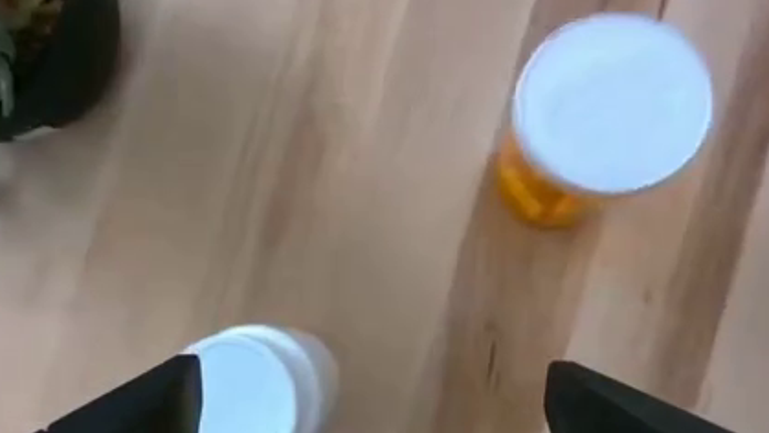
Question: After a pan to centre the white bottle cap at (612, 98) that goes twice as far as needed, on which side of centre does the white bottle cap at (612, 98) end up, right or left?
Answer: left

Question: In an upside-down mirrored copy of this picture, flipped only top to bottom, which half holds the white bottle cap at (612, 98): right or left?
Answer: right

